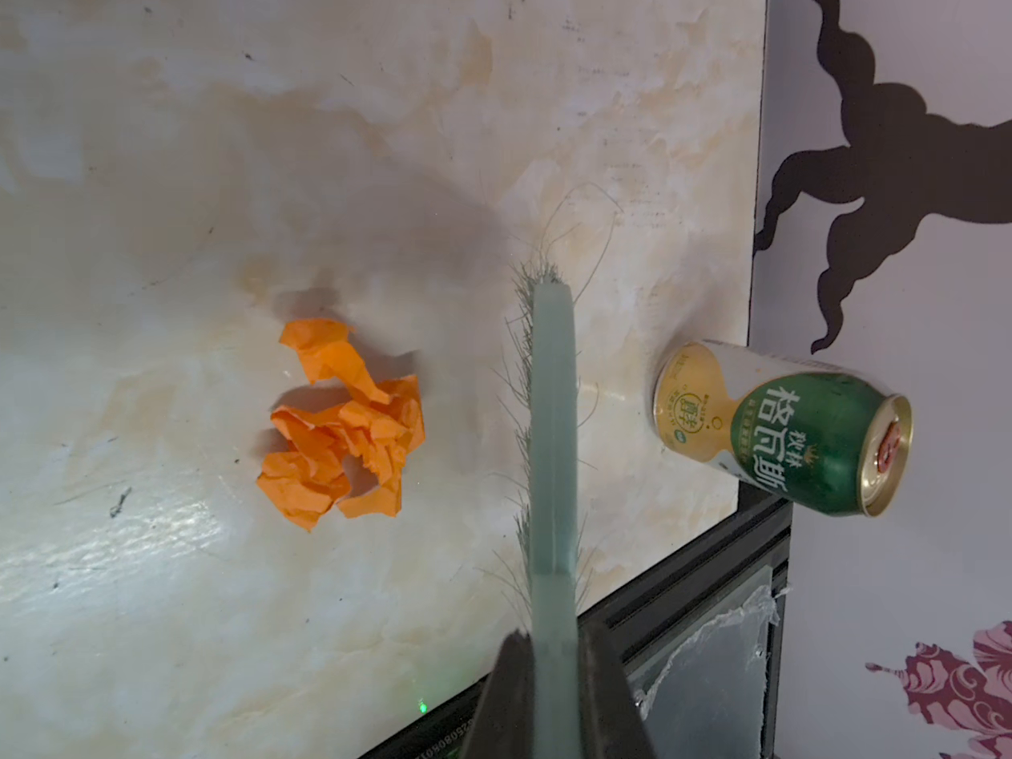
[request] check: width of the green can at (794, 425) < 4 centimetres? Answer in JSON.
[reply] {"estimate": false}
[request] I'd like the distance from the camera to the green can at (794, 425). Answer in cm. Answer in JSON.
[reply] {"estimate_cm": 24.1}
